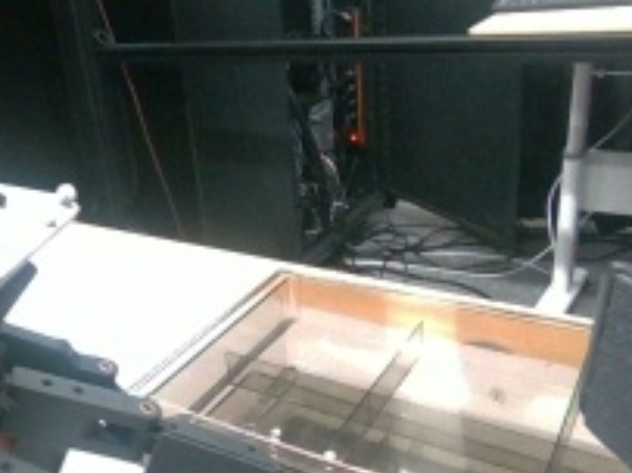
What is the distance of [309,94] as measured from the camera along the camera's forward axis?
212.3cm

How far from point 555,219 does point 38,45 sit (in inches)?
56.04

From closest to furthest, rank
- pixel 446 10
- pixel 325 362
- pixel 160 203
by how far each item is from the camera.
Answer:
pixel 325 362, pixel 160 203, pixel 446 10

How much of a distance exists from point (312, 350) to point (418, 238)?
6.473ft

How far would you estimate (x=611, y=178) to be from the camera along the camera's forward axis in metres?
1.756

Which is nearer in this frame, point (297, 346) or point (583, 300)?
point (297, 346)

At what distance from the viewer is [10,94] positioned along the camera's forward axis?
142.8 cm

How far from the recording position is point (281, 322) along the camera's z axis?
36.3 cm

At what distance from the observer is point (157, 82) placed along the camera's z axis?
1.676 m

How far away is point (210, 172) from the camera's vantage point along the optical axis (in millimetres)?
1848

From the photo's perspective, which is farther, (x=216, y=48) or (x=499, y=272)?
(x=499, y=272)

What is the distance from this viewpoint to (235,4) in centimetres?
167.3

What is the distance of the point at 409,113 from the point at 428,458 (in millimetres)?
2004

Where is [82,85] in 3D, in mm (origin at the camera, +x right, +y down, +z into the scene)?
(-536, -349, 1495)

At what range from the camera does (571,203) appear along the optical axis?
1775mm

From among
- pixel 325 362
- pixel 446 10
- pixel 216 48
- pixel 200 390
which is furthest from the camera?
pixel 446 10

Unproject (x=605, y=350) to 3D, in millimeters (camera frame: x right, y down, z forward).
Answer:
(36, 14, 92)

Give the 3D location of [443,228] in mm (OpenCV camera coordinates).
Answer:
(411, -26, 2364)

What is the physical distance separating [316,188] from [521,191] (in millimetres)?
608

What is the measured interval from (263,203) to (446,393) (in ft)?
5.236

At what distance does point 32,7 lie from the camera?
57.12 inches

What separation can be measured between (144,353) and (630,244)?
6.536ft

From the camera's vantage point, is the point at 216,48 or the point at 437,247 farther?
the point at 437,247
